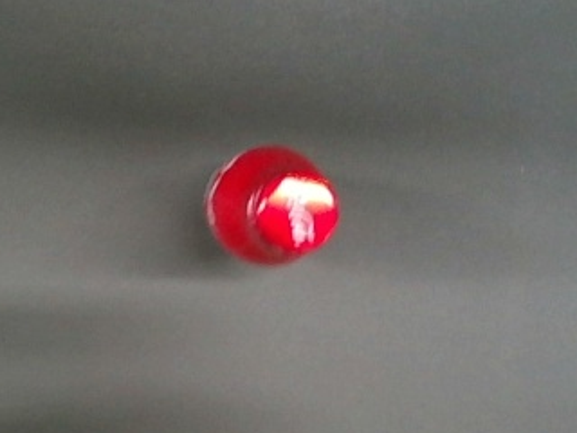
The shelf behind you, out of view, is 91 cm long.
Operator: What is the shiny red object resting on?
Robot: A plain grey surface
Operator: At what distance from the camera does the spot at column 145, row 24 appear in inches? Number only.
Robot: 15.2
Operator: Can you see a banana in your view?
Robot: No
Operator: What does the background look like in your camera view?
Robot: It is a plain, blurry grey surface with darker and lighter bands.
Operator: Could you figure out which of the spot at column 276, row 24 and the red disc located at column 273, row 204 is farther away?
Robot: spot at column 276, row 24
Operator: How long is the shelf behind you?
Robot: 91 cm
